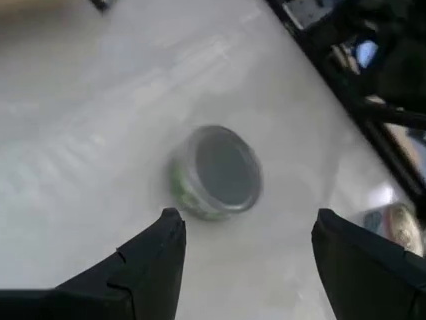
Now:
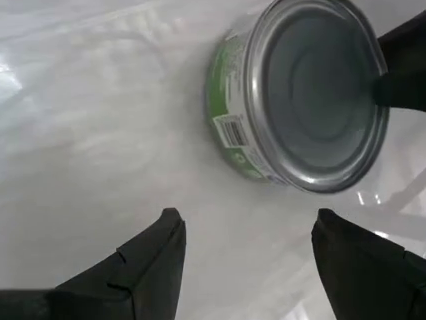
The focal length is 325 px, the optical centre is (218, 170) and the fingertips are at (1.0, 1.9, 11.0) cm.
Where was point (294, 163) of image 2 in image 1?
[227, 204]
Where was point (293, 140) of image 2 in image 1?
[222, 194]
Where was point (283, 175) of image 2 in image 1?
[222, 210]
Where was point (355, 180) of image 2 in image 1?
[258, 200]
